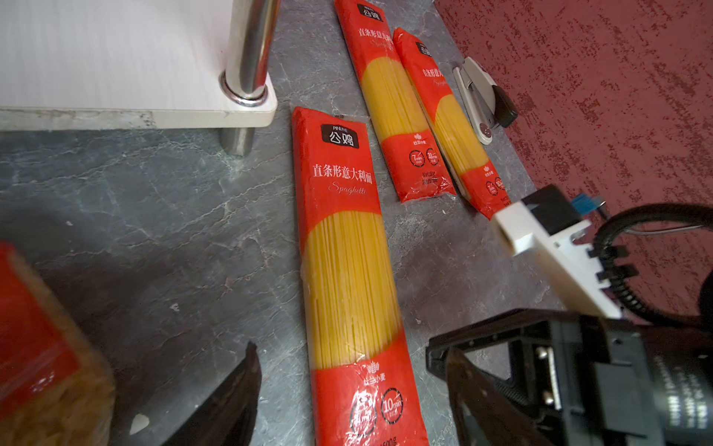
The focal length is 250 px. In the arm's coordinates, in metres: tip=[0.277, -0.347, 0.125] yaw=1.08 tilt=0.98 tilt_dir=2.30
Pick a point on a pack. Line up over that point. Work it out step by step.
Pack: pixel (347, 270)
Spot straight below the gripper: (281, 357)
Offset right in the picture ≈ 0.039 m
Offset up in the picture ≈ 0.058 m
Picture right, in the arm's axes = (cos(yaw), sin(yaw)) = (cos(1.08), sin(1.08)) = (0.471, 0.882)
Picture up, in the arm's axes = (-sin(yaw), cos(yaw)) = (-0.882, 0.471)
Move = offset right × picture right + offset up × picture up = 0.039 × (0.471, 0.882) + 0.058 × (-0.882, 0.471) = (-0.033, 0.062) m
New position = tip + move = (0.277, -0.347) + (-0.033, 0.062) = (0.244, -0.285) m
Length of the move = √((-0.033)² + 0.062²) = 0.070 m
Lined up already (within 0.02 m)? 0.070 ≥ 0.02, so no
